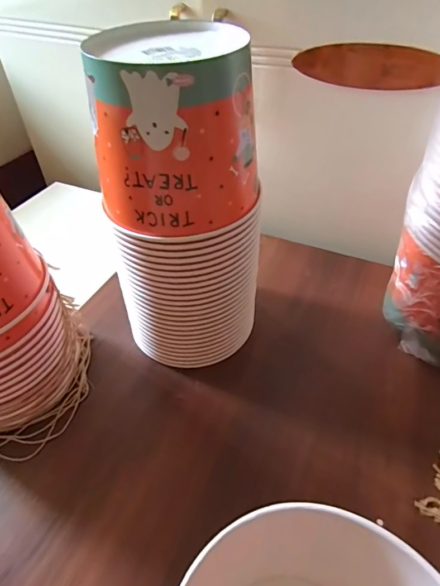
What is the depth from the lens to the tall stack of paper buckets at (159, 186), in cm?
38.6
